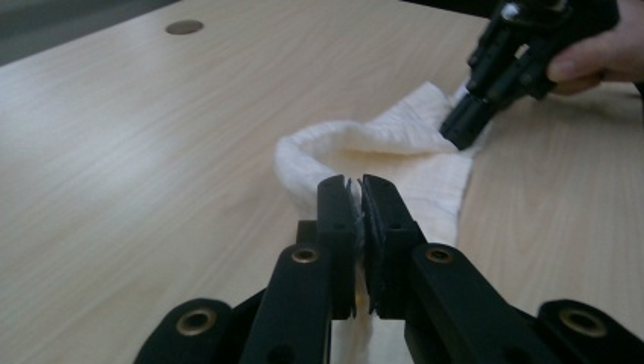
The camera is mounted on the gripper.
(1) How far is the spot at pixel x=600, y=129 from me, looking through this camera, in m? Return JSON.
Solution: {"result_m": 0.293}
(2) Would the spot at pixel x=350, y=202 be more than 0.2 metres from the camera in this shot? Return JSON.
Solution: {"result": false}
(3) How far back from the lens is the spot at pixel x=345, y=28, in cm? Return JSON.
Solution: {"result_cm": 44.1}
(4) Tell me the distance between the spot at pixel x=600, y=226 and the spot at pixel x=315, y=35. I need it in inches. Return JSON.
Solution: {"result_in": 14.1}
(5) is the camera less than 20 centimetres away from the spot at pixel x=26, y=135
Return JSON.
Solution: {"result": false}
